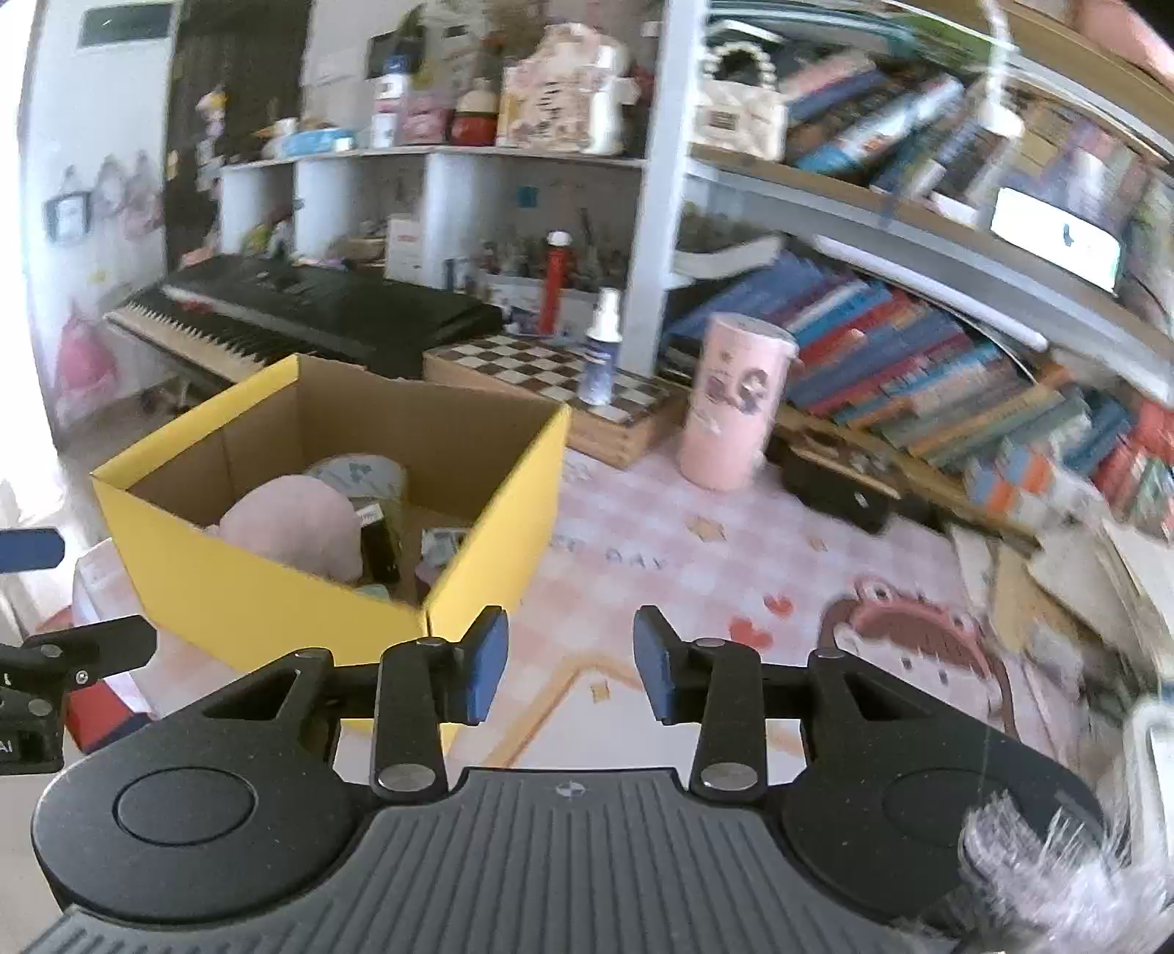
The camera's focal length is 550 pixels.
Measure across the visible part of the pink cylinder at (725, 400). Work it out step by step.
Physical span: about 8.1 cm
Endpoints: (693, 390), (774, 417)
Span in the image = sqrt((774 - 693)^2 + (417 - 390)^2) = 85 px
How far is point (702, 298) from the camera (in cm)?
66.4
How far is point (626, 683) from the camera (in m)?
0.320
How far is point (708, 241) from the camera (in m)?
0.773
